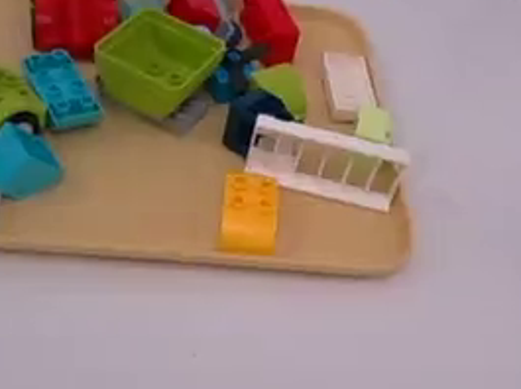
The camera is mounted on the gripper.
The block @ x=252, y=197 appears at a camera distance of 45.8 cm.
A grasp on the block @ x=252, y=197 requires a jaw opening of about 3.3 cm.
